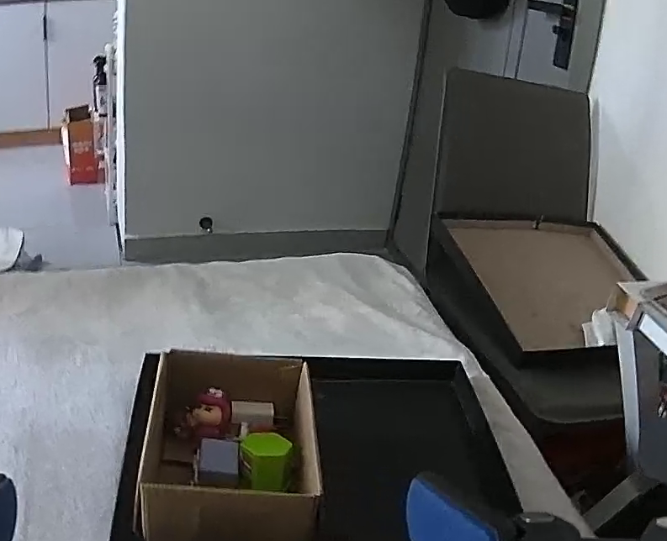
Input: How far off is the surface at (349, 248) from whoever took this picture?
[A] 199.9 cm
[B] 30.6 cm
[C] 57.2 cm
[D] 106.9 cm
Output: A
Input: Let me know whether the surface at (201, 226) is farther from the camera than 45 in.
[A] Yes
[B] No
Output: A
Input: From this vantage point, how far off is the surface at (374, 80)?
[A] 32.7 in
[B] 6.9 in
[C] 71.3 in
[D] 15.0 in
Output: C
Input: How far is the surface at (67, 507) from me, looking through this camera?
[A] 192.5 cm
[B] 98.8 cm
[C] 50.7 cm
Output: C
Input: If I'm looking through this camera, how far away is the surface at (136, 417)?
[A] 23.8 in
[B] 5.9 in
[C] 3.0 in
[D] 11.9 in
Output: A
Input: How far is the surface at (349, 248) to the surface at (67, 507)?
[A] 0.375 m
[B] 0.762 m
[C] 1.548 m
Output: C
